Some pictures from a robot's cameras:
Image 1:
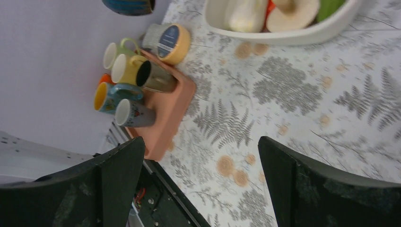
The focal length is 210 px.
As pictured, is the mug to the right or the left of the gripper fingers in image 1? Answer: left
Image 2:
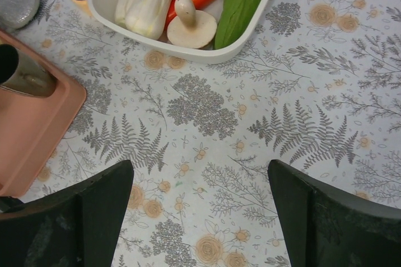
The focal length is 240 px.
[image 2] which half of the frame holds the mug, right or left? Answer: left
